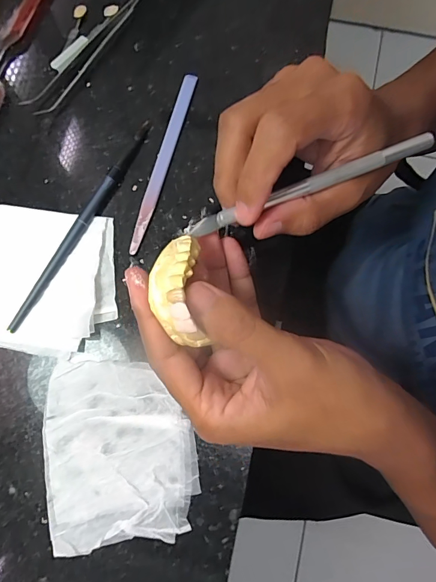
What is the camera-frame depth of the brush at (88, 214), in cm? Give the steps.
Opposite edges: (150, 126), (7, 331)
Real size across the view ≈ 16.8 cm
Apparent size = sqrt((150 - 7)^2 + (331 - 126)^2) = 250 px
Focal length ≈ 380 px
Distance from the camera = focal length * real size / apparent size = 380 * 16.8 / 250 = 25.5 cm
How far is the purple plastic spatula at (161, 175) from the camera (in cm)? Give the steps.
Opposite edges: (192, 74), (131, 256)
Real size across the view ≈ 13.4 cm
Apparent size = sqrt((192 - 131)^2 + (256 - 74)^2) = 192 px
Distance from the camera = focal length * real size / apparent size = 380 * 13.4 / 192 = 26.5 cm
